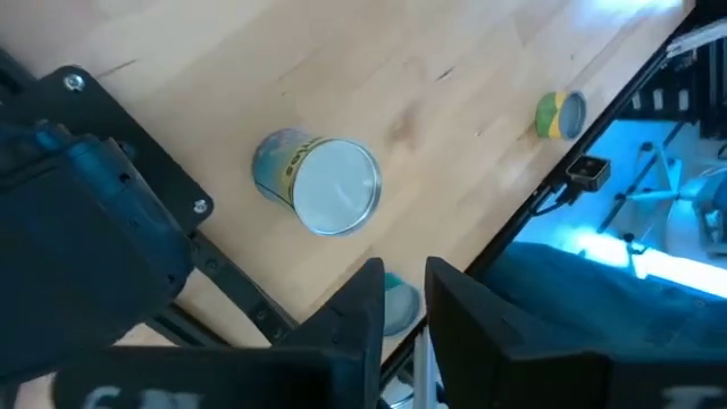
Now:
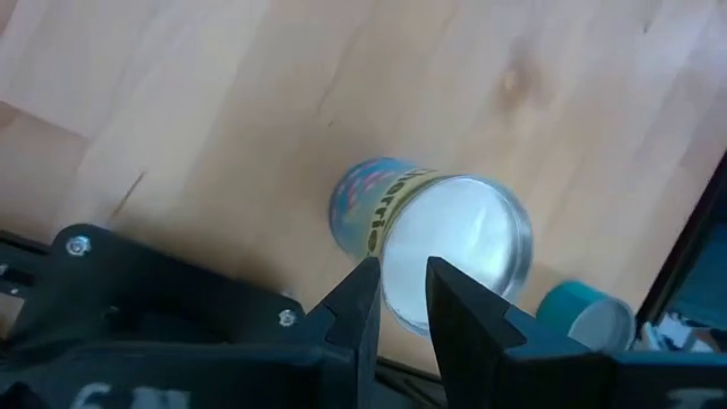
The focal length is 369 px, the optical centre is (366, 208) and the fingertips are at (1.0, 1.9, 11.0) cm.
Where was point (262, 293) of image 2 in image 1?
[190, 180]
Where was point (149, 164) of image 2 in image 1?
[143, 55]
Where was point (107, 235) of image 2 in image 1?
[97, 86]
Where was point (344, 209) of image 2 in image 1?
[273, 147]
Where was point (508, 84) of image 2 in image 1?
[397, 126]
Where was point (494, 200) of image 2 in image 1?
[363, 160]
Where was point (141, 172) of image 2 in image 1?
[134, 58]
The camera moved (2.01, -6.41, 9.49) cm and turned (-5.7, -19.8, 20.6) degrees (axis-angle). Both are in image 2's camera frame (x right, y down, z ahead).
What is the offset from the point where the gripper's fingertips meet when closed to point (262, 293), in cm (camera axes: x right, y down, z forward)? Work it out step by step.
Same point in image 1: (190, 180)
Lens distortion: small
With the camera's turn undone = (190, 180) rotated by (5.7, 19.8, -20.6) degrees = (321, 184)
Shift in y = 184 - 293 = -109 px
Pixels from centre = 184 - 208 = -24 px
Depth = (focal length * move down - pixels from centre * move ahead) / shift = (369 * (-6.41) - (-24) * 9.49) / (-109) = (-2365.29 - (-227.76)) / (-109) = -2137.53 / (-109) = 19.6 cm
Right of the camera = (x - centre x) * depth / focal length = (262 - 366) * 19.6 / 369 = -5.5 cm
Down from the camera = (y - centre y) * depth / focal length = (293 - 208) * 19.6 / 369 = 4.5 cm
Offset = (right, down, depth) - fingertips = (-5.5, 4.5, 19.6) - (1.0, 1.9, 11.0) = (-6.5, 2.6, 8.6) cm
Would closing now pinch that exact spot? no
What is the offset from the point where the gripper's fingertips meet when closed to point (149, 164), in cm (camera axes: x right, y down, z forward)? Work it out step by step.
Same point in image 1: (143, 55)
Lens distortion: small
With the camera's turn undone = (143, 55) rotated by (5.7, 19.8, -20.6) degrees = (246, 96)
Shift in x = 246 - 149 = 97 px
Pixels from centre = 246 - 366 = -120 px
Depth = (focal length * move right - pixels from centre * move ahead) / shift = (369 * 2.01 - (-120) * 9.49) / 97 = (741.69 - (-1138.8)) / 97 = 1880.49 / 97 = 19.4 cm
Right of the camera: about -11.6 cm
Down from the camera: about -2.4 cm
Offset = (right, down, depth) - fingertips = (-11.6, -2.4, 19.4) - (1.0, 1.9, 11.0) = (-12.6, -4.3, 8.4) cm
Would closing now pinch that exact spot? no
